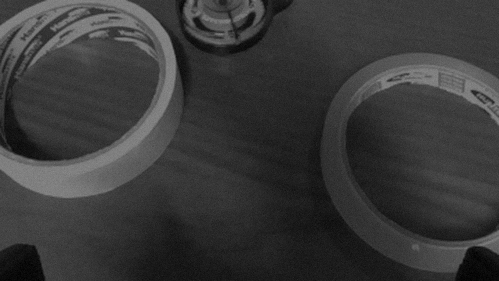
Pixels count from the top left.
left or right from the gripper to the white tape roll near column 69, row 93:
Left.
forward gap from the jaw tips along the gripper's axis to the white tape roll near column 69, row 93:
12.2 centimeters.
